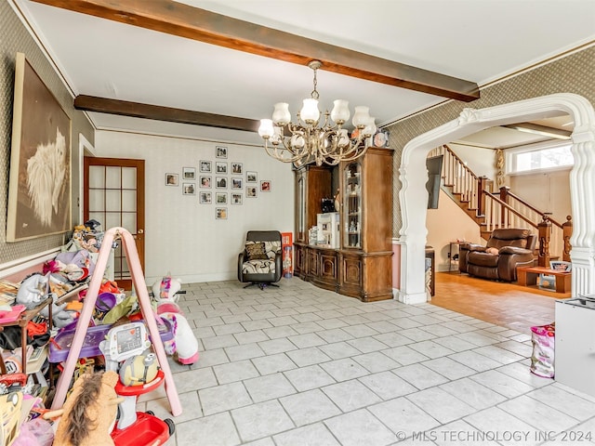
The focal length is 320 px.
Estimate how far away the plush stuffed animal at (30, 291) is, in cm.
163.1
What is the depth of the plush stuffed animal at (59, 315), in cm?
200.0
